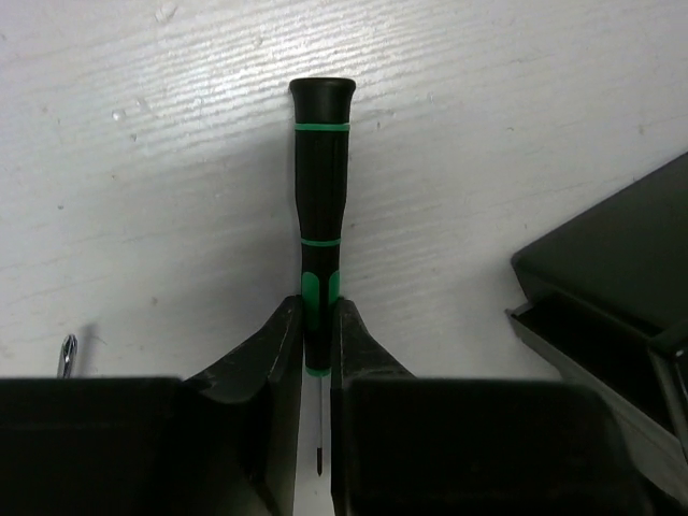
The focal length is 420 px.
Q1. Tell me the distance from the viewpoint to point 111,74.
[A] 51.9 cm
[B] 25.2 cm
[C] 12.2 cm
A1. C

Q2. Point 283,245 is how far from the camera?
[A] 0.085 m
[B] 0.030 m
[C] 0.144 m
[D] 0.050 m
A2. C

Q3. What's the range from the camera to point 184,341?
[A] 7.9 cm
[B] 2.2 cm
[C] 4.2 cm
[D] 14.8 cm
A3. D

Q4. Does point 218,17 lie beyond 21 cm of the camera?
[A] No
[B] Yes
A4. A

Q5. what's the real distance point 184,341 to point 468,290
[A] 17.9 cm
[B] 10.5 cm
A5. B

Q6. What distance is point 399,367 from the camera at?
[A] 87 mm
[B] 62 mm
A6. A

